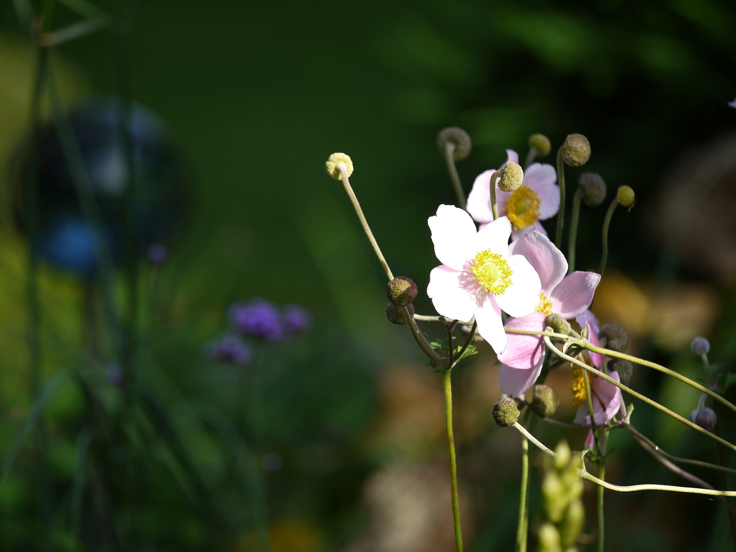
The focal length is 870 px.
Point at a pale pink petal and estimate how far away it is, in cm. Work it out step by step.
Location: (453, 236)
Edges: (446, 205), (460, 269)
Span in the image = sqrt((460 - 446)^2 + (269 - 205)^2) = 66 px
True span: about 2.6 cm
Distance = focal length * true span / span in the image = 870 * 2.6 / 66 = 34.3 cm
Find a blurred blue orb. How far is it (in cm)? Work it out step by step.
Location: (105, 183)
Edges: (16, 222), (180, 154)
Span in the image = sqrt((180 - 16)^2 + (222 - 154)^2) = 178 px
True span: about 20.1 cm
Distance = focal length * true span / span in the image = 870 * 20.1 / 178 = 98.2 cm
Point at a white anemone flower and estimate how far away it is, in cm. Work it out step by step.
Location: (480, 274)
Edges: (440, 205), (505, 348)
Span in the image = sqrt((505 - 440)^2 + (348 - 205)^2) = 157 px
True span: about 6.2 cm
Distance = focal length * true span / span in the image = 870 * 6.2 / 157 = 34.4 cm
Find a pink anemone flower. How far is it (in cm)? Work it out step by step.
Location: (548, 302)
Edges: (513, 395), (560, 252)
Span in the image = sqrt((560 - 513)^2 + (395 - 252)^2) = 151 px
True span: about 6.2 cm
Distance = focal length * true span / span in the image = 870 * 6.2 / 151 = 35.7 cm
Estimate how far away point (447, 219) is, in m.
0.345
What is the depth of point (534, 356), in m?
0.351
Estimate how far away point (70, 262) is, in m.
0.969
